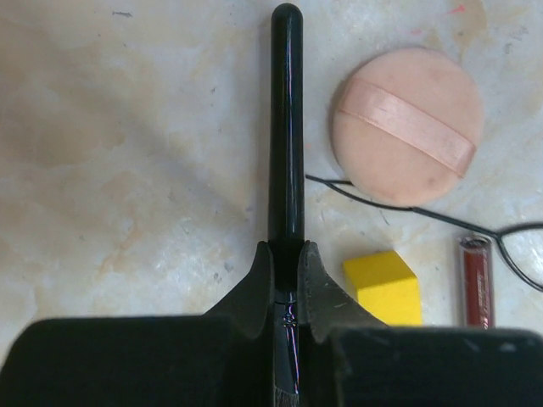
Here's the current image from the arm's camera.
**0.3 meters — is the point at (360, 220) closer than that to the camera? (Y/N)**
Y

**How far are the point at (408, 108) and the point at (6, 317) from each other? Reply in plain English.**
Straight-line distance, the point at (408, 108) to the point at (6, 317): 0.191 meters.

**How far apart, point to point, are the point at (418, 207) and the point at (256, 172)? Reply in plain English.**
From the point at (418, 207) to the point at (256, 172) it is 0.072 meters.

**Would the point at (18, 287) be farther from the viewpoint than the point at (408, 108)? (Y/N)**
Y

**How far off is the point at (256, 172) from whoever took this picture? Reply in plain English.**
Seen from the camera, the point at (256, 172) lies at a depth of 0.150 meters.

**The point at (418, 207) is how far from the camera? Reply in plain English.**
The point at (418, 207) is at a depth of 0.157 meters.

**Along the viewing direction, how far away is the point at (61, 19)? Reply in plain English.**
From the viewpoint of this photo, the point at (61, 19) is 0.131 meters away.

**What's the distance to the point at (6, 317) from the camera position? Reply in plain English.**
The camera's distance to the point at (6, 317) comes out to 0.166 meters.

